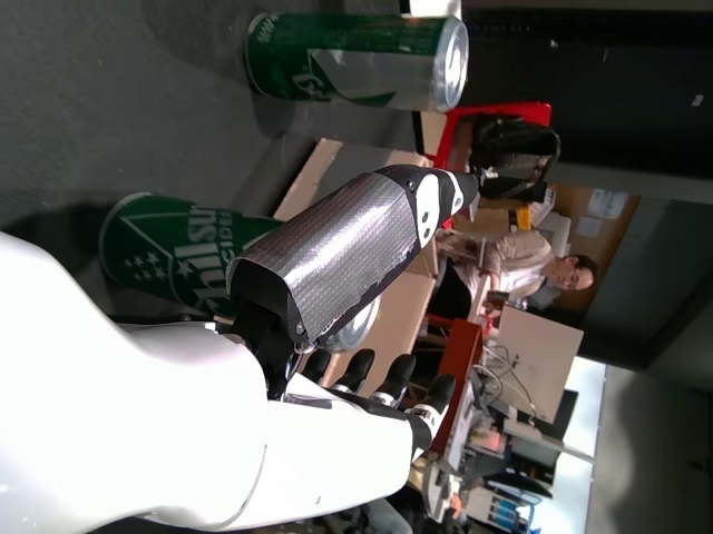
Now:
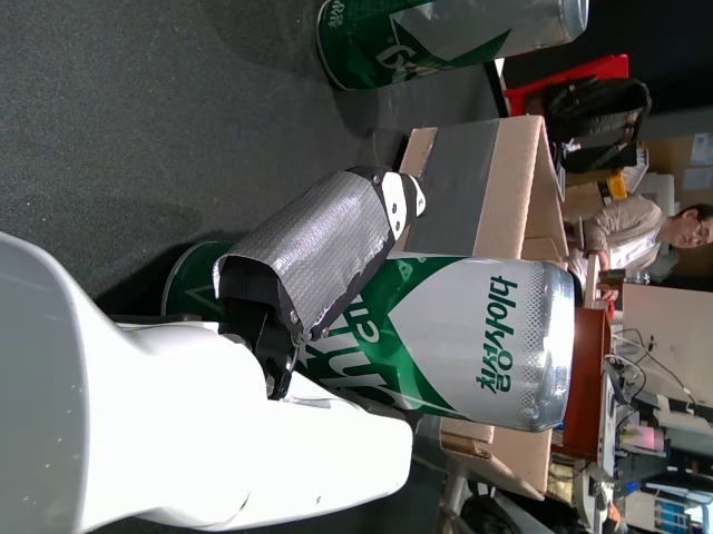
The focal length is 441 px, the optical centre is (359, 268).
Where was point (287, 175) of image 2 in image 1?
[193, 160]
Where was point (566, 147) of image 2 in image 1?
[485, 173]
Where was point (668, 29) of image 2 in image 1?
[591, 91]
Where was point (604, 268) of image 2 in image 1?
[493, 289]
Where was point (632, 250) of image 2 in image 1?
[519, 278]
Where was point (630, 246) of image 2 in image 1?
[518, 273]
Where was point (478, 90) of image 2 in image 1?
[397, 112]
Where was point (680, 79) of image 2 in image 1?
[591, 137]
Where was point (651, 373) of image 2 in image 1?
[508, 386]
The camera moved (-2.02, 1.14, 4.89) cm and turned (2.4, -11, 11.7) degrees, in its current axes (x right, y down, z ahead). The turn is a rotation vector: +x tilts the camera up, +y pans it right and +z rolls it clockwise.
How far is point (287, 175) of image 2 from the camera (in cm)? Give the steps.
In image 1: (193, 160)
Lens distortion: small
Corrected for the turn = (193, 160) rotated by (-2.4, 11, -11.7) degrees = (269, 210)
Parallax in y = 210 - 175 = 35 px
Pixels from centre = 210 - 268 = -58 px
Depth = (focal length * move down - pixels from centre * move ahead) / parallax = (441 * 1.14 - (-58) * 4.89) / 35 = (502.74 - (-283.62)) / 35 = 786.36 / 35 = 22.5 cm
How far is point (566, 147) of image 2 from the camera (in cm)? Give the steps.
In image 1: (485, 173)
Lens distortion: small
Corrected for the turn = (485, 173) rotated by (-2.4, 11, -11.7) degrees = (559, 152)
Parallax in x = 559 - 566 = -7 px, too small to triangulate
Depth by eye: about 187.8 cm
